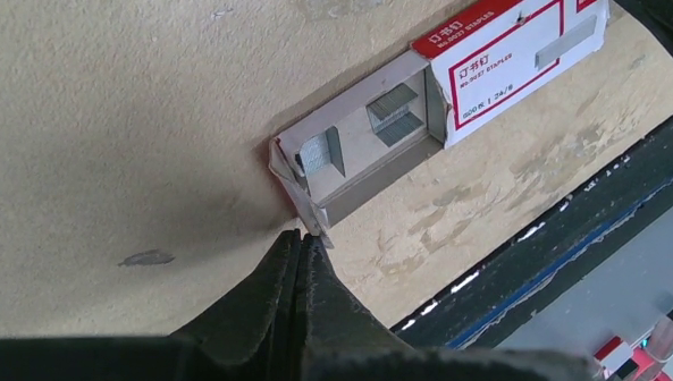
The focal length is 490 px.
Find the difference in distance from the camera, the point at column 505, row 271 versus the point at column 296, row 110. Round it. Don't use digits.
fifteen centimetres
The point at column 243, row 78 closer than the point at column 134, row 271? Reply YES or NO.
YES
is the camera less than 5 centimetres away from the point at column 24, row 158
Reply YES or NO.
NO
